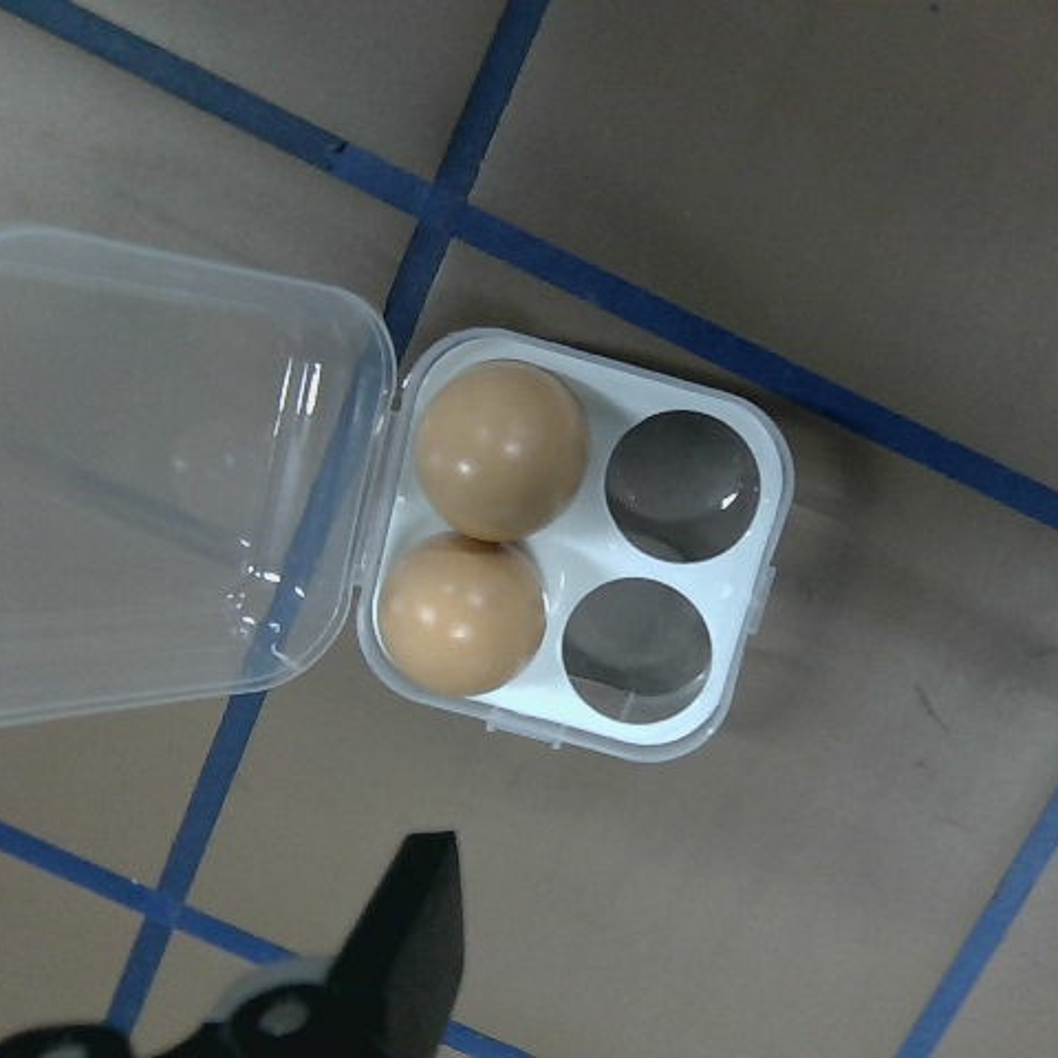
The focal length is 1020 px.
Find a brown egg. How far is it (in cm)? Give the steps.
Position in the image: (499, 446)
Opposite edges: (439, 511), (563, 387)
Span in the image = √((563 − 439)² + (511 − 387)²) = 175 px
Real span ≈ 4.2 cm
Distance = focal length × real span ÷ span in the image = 1020 × 4.2 ÷ 175 = 24.5 cm
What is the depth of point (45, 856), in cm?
32.4
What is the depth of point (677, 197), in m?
0.277
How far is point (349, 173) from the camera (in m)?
0.277
